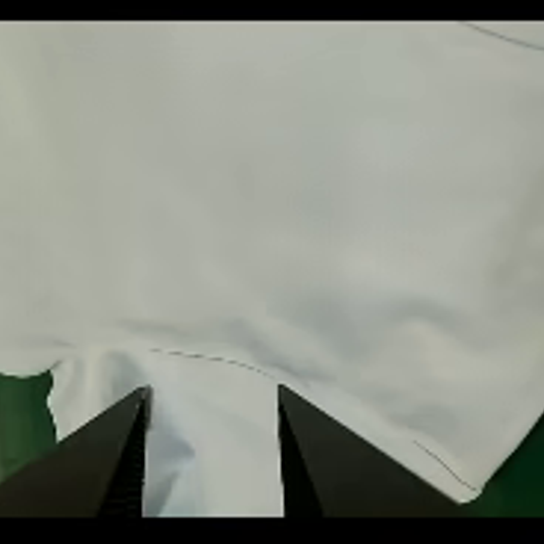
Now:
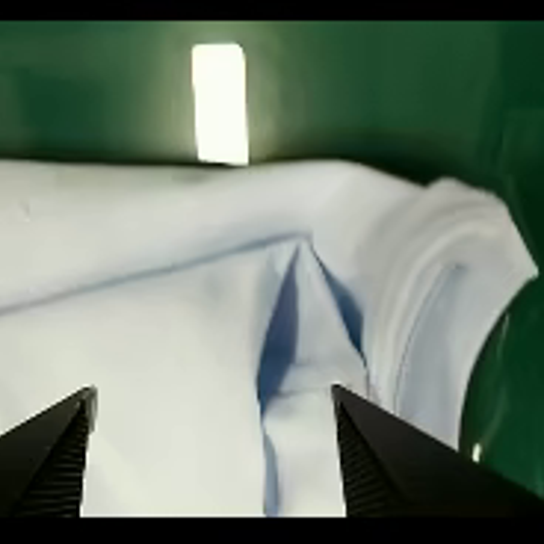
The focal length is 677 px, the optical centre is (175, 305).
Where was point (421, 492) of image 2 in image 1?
on the gripper
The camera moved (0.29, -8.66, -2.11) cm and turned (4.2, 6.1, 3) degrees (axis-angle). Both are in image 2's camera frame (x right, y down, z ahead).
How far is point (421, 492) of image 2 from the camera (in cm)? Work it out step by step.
Same point in image 1: it moves with the camera, so can't triangulate
Estimated depth ≈ 11.3 cm
